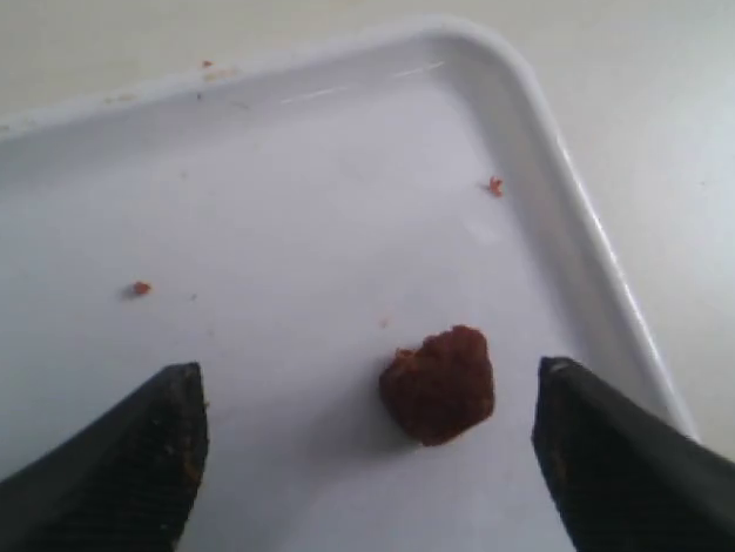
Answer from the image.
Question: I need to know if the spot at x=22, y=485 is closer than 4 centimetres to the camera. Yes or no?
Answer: no

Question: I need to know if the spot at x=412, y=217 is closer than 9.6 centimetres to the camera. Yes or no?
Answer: no

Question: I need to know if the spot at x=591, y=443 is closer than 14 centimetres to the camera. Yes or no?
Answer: yes

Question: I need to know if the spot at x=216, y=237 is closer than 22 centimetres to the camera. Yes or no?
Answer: yes

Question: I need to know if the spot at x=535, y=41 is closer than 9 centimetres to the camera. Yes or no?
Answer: no

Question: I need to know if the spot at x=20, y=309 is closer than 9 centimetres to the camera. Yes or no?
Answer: no

